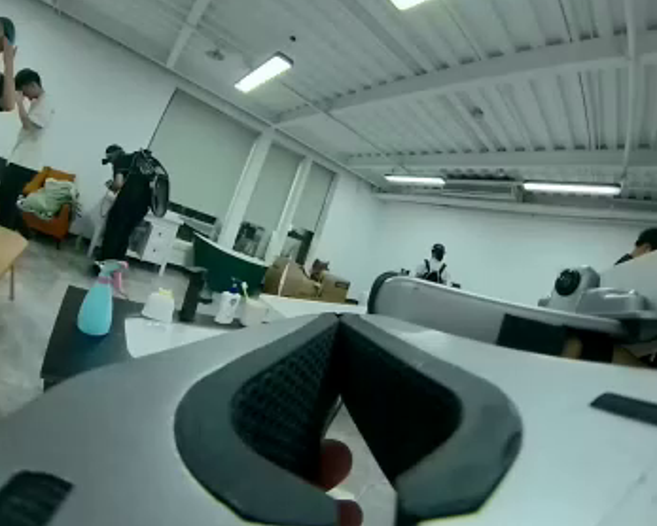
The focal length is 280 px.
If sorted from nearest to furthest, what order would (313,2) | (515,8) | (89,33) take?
1. (515,8)
2. (313,2)
3. (89,33)

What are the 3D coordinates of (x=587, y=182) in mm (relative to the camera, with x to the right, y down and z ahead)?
(3161, -764, 2676)

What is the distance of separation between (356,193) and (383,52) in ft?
11.53

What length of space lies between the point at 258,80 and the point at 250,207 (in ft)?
7.72

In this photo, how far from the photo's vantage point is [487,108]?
229.8 centimetres

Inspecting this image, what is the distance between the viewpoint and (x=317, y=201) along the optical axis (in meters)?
5.23

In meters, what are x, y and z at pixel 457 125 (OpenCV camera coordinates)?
(1.499, -1.501, 2.825)

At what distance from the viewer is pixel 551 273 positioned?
3.71 metres

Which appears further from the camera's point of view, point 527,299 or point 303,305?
point 527,299

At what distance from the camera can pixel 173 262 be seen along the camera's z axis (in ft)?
12.05

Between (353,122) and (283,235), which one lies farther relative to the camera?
(283,235)

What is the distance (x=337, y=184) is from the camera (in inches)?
202.50

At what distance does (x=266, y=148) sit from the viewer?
430.2 cm

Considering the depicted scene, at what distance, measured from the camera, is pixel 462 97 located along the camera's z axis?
2.25 m

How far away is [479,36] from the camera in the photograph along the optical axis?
1447 mm

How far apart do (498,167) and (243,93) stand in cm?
371.3

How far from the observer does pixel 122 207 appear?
7.959 ft

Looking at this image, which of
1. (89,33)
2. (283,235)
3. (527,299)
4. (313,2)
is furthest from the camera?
(283,235)

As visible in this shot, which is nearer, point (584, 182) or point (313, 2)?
point (313, 2)

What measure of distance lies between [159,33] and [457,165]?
13.857ft

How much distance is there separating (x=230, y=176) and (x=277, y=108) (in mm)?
1306

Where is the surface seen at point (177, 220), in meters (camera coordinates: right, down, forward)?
(-1.861, -0.451, 3.262)

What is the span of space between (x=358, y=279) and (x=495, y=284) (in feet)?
8.52
